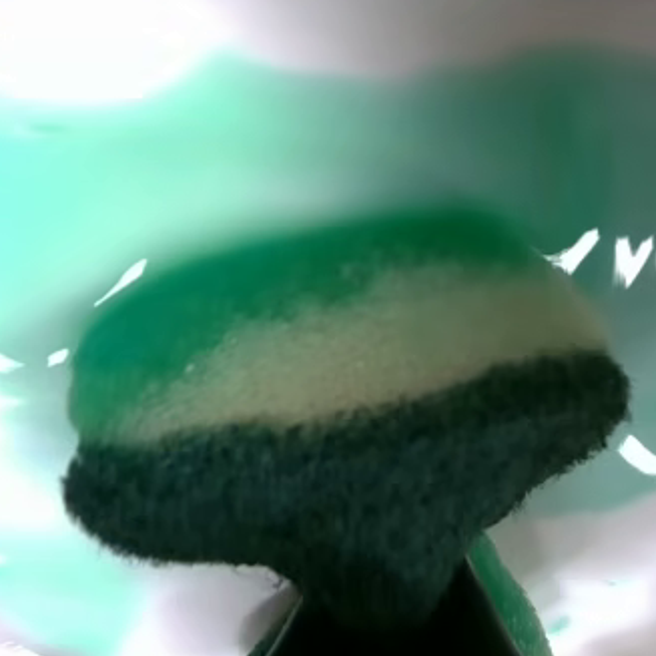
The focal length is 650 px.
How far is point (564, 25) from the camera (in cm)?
6.5
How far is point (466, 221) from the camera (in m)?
0.07
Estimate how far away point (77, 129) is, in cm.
6.0
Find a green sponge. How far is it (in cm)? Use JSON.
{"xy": [352, 378], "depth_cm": 6.8}
